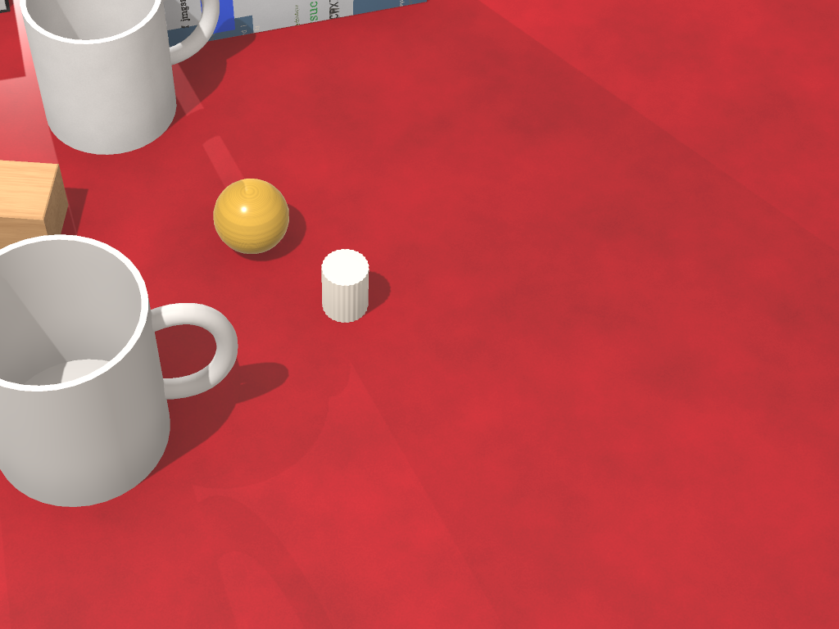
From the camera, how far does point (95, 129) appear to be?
786 mm

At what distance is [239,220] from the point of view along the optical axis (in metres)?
0.734

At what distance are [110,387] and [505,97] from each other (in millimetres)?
338

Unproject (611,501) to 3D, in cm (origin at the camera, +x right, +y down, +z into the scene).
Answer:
(9.2, 9.0, 68.3)

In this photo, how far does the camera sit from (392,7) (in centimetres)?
88.4

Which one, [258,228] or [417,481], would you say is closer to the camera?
[417,481]

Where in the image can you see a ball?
[251,216]

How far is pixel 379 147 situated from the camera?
81.4 centimetres

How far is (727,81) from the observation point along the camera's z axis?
85.9cm

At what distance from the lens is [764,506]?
26.96 inches

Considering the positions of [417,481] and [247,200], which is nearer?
[417,481]

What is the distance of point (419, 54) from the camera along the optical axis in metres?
0.861

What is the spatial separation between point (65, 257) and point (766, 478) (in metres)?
0.349

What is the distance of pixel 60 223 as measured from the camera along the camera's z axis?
76.3 centimetres

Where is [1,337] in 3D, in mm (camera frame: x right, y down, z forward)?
(-195, 11, 666)

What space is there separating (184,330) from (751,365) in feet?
0.957

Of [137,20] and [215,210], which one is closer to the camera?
[215,210]

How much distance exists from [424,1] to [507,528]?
0.368m
